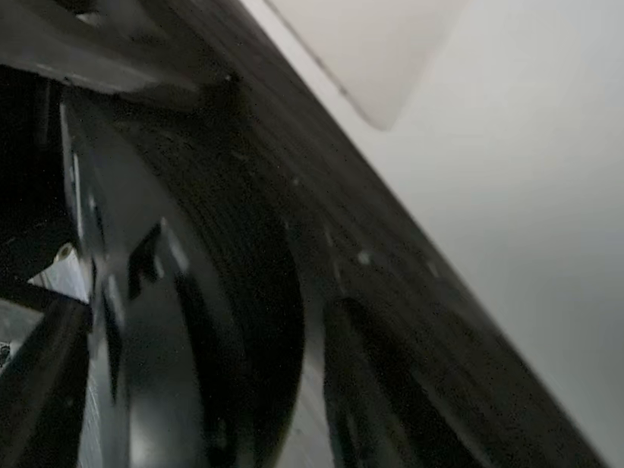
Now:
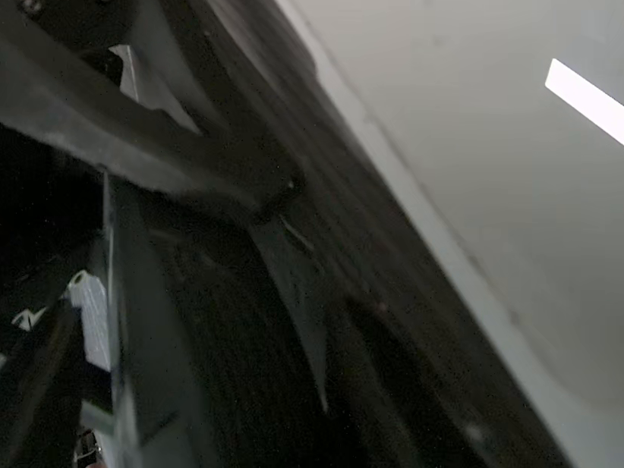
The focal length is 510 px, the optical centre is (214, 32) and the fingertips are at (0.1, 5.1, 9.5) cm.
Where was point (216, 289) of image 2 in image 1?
[176, 150]
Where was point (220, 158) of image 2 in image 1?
[167, 59]
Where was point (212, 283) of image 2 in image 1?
[172, 147]
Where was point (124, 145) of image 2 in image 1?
[83, 54]
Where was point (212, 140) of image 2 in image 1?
[161, 50]
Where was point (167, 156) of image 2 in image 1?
[120, 58]
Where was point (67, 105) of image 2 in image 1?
[34, 27]
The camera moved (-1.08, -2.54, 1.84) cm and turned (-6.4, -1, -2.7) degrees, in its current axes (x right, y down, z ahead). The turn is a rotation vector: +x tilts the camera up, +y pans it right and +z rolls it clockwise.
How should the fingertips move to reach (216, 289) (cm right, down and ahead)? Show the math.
Match in image 1: (176, 150)
Lens distortion: small
Without the rotation = (176, 150) rotated by (6.4, 1, 2.7) degrees = (182, 90)
Disparity in y = 90 - 289 = -199 px
Pixels from centre = 90 - 32 = 58 px
Depth = (focal length · move down - pixels from centre · move ahead) / disparity = (510 · (-2.54) - 58 · 1.84) / (-199) = (-1295.4 - 106.72) / (-199) = -1402.12 / (-199) = 7.0 cm
Right of the camera ≈ 0.0 cm
Down from the camera ≈ 3.3 cm
Offset = (right, down, depth) - fingertips = (0.0, 3.3, 7.0) - (0.1, 5.1, 9.5) = (-0.1, -1.8, -2.5) cm
Between the fingers? no
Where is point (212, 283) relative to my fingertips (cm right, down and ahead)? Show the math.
Match in image 1: (172, 147)
Lens distortion: small
Without the rotation = (172, 147) rotated by (6.4, 1, 2.7) degrees = (178, 86)
Disparity in y = 86 - 283 = -197 px
Pixels from centre = 86 - 32 = 54 px
Depth = (focal length · move down - pixels from centre · move ahead) / disparity = (510 · (-2.54) - 54 · 1.84) / (-197) = (-1295.4 - 99.36) / (-197) = -1394.76 / (-197) = 7.1 cm
Right of the camera ≈ 0.0 cm
Down from the camera ≈ 3.3 cm
Offset = (right, down, depth) - fingertips = (0.0, 3.3, 7.1) - (0.1, 5.1, 9.5) = (-0.1, -1.8, -2.4) cm
Between the fingers? no
